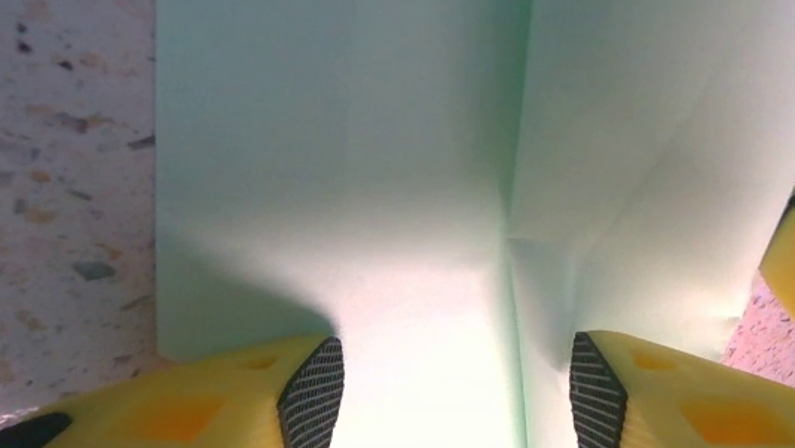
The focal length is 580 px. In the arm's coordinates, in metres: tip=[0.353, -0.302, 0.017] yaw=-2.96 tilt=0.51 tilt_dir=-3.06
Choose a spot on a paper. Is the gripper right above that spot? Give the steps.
Paper: at (504, 54)
Going straight down, the gripper lands at: (430, 325)
Offset right in the image ≈ 0.012 m
Offset up in the image ≈ 0.047 m
Image right, in the arm's axes = (cos(yaw), sin(yaw)) = (cos(-2.96), sin(-2.96)) = (-0.984, -0.181)
Image up, in the arm's axes = (-sin(yaw), cos(yaw)) = (0.181, -0.984)
Move = offset right * image right + offset up * image up = 0.012 * (-0.984, -0.181) + 0.047 * (0.181, -0.984) = (-0.003, -0.048) m
Goal = tip + move = (0.353, -0.302) + (-0.003, -0.048) = (0.350, -0.350) m
Distance to move = sqrt((-0.003)^2 + (-0.048)^2) = 0.048 m
Lined up (within 0.02 m)? 0.048 >= 0.02, so no
